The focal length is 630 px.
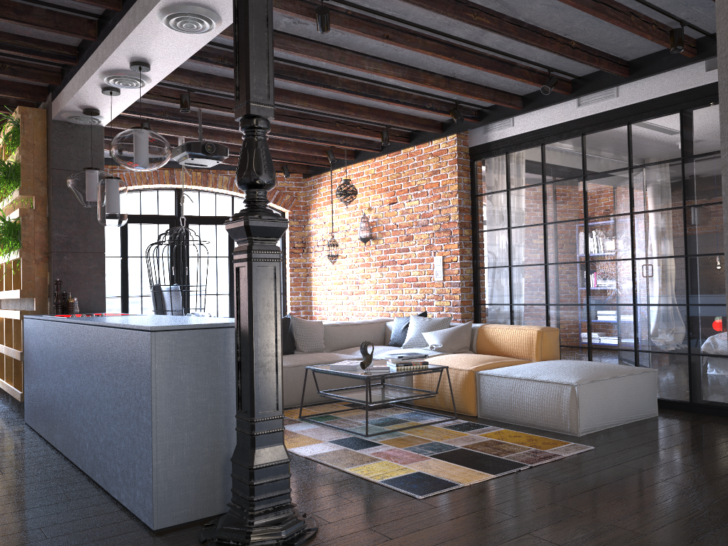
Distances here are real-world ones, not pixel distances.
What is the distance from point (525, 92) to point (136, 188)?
16.7ft

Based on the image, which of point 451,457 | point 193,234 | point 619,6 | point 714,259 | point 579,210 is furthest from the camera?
point 193,234

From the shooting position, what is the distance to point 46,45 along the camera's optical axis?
430 cm

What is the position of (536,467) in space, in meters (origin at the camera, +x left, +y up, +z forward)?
(-0.93, -1.03, 3.40)

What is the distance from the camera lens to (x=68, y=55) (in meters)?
4.38

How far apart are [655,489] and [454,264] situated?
3725mm

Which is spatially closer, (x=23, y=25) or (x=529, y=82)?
(x=23, y=25)

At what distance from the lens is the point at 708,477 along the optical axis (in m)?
3.15

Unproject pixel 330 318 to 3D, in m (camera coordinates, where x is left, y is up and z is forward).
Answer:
(0.45, -0.54, 8.32)

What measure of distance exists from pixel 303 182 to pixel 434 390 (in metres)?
4.60

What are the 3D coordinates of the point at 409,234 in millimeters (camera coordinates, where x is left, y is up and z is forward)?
(-514, 480, 7063)

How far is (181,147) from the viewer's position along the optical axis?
555 cm

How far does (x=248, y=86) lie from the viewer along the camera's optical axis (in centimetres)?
253

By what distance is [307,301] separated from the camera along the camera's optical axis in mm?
8770

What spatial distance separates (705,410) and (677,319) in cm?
70

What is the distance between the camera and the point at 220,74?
16.5 feet

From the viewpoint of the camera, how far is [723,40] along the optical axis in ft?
3.35

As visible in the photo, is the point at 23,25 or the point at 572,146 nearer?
the point at 23,25

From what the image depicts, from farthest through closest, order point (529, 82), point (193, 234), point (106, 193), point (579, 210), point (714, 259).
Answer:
point (193, 234), point (579, 210), point (529, 82), point (714, 259), point (106, 193)

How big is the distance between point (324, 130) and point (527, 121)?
2.16 metres

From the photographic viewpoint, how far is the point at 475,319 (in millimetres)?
6524

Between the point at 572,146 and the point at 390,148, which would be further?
the point at 390,148

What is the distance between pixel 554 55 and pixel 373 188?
315 cm
